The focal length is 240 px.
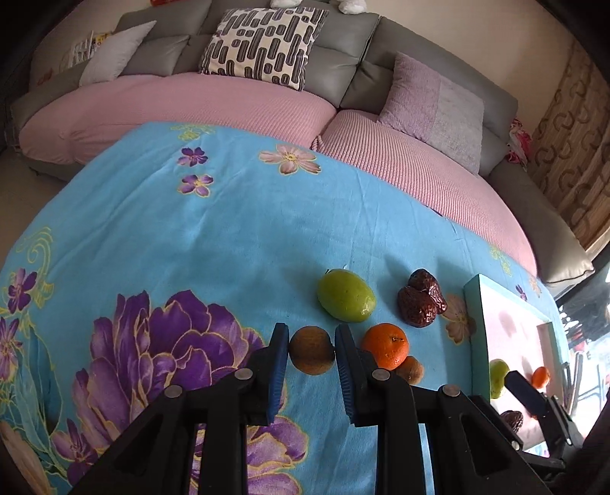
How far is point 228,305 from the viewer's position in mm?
169

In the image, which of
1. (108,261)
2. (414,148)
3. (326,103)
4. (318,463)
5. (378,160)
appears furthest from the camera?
(326,103)

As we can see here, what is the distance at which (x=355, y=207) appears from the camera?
0.28 meters

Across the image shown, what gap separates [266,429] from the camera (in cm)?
12.6

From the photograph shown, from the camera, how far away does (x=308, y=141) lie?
1.423 feet

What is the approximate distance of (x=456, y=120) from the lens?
542mm

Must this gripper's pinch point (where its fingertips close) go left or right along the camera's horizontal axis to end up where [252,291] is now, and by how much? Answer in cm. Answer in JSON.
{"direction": "left", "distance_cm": 4.5}

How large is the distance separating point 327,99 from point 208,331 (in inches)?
35.33

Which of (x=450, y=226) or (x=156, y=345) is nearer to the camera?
(x=156, y=345)

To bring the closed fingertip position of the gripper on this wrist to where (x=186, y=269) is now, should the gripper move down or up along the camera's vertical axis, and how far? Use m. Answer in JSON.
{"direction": "up", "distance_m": 0.035}

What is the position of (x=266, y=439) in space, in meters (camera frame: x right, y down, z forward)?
(-0.028, 0.112, 0.122)

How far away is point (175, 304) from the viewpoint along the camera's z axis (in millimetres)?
154

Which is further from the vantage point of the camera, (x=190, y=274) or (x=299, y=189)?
(x=299, y=189)

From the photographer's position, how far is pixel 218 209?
0.714 feet

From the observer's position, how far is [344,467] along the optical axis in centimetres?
12.0

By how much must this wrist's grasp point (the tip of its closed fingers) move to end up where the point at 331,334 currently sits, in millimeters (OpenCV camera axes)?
(18, 18, 51)

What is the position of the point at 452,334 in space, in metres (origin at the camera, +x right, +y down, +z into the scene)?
(0.159, 0.073, 0.218)

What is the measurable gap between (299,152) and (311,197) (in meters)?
0.11

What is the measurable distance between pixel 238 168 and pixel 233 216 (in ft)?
0.28

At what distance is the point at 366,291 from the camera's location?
0.600ft

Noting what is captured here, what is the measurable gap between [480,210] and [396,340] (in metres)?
0.49

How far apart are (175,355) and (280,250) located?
128mm

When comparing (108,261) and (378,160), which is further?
(378,160)

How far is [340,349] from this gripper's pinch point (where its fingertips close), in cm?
3.1

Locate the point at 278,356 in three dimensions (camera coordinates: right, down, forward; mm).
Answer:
(-12, 35, 88)

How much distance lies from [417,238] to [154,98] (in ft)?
2.18

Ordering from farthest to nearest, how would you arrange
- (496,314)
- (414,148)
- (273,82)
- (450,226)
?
1. (273,82)
2. (414,148)
3. (450,226)
4. (496,314)
